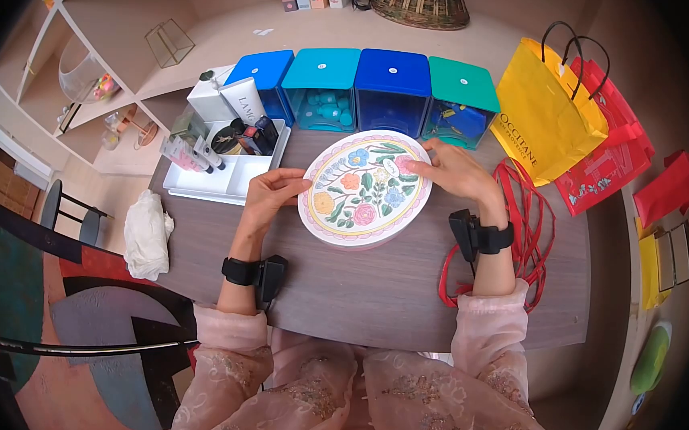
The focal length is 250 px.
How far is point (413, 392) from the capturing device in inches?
10.09

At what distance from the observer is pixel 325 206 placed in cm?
34.0

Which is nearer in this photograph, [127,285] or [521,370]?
[521,370]

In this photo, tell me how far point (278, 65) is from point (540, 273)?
0.608 m

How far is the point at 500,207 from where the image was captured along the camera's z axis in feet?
0.800

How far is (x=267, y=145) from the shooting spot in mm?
416

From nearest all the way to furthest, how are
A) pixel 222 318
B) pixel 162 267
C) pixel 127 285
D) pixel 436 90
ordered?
pixel 222 318 → pixel 436 90 → pixel 162 267 → pixel 127 285

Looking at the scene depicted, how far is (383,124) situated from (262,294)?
0.366m

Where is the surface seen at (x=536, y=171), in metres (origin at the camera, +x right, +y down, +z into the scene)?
(0.375, -0.087, 0.368)

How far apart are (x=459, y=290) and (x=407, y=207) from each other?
0.518 ft

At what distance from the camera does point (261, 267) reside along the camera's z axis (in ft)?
1.109

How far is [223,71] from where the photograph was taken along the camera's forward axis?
0.423 m

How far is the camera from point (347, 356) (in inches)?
14.11

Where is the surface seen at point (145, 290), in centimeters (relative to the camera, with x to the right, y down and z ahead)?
(-73.4, 27.5, 66.2)

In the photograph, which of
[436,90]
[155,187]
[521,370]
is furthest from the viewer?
[155,187]

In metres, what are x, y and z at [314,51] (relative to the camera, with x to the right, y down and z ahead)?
(-0.054, -0.312, 0.392)

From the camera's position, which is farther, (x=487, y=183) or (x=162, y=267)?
(x=162, y=267)

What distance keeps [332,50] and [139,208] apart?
0.504 metres

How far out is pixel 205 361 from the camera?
255 millimetres

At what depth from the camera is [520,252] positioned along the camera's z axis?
0.344 metres

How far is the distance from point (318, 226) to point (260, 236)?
0.087 metres

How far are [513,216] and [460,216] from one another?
0.160 metres
